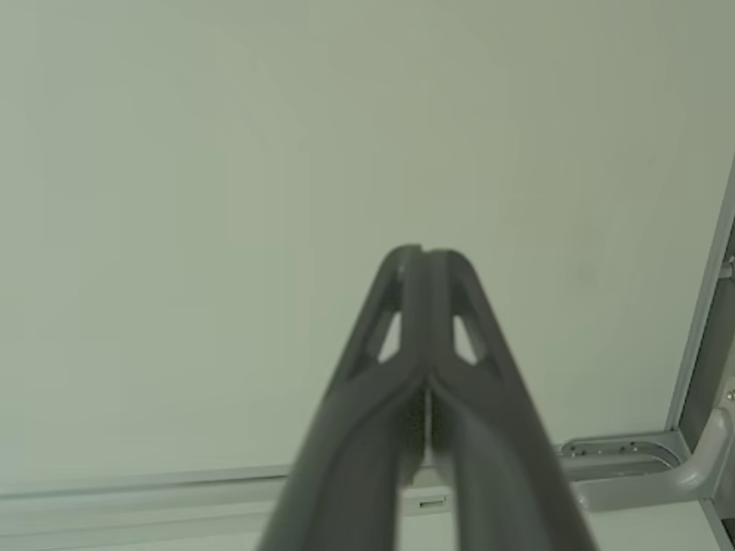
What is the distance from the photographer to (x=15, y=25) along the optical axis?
2.289 feet

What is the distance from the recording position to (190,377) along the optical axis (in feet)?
3.269

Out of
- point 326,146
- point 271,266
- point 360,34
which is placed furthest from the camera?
point 271,266

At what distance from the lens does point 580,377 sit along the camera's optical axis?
1.019 metres

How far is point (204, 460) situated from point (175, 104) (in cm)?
56.9

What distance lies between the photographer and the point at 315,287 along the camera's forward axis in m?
0.908

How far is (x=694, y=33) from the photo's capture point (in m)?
0.709

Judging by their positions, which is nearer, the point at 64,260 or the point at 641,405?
the point at 64,260

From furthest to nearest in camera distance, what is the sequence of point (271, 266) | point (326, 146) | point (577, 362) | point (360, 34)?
point (577, 362) > point (271, 266) > point (326, 146) > point (360, 34)

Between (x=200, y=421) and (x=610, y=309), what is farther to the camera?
(x=200, y=421)

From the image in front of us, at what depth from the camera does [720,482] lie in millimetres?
1006

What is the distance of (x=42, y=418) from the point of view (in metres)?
1.039

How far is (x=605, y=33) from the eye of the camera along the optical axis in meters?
0.711

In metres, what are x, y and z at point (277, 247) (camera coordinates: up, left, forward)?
(0.034, 0.106, 0.869)

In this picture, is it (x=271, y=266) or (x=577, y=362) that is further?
(x=577, y=362)

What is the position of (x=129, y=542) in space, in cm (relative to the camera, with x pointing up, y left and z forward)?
(-35.2, 31.3, 100.7)

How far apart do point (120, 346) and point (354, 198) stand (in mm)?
373

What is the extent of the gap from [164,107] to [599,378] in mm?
682

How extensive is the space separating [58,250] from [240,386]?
0.981 feet

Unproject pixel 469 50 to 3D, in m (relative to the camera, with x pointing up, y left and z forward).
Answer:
(0.229, -0.104, 0.720)

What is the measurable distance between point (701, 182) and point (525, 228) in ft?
0.691

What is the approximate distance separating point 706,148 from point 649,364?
34.2 cm

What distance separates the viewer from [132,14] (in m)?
0.693
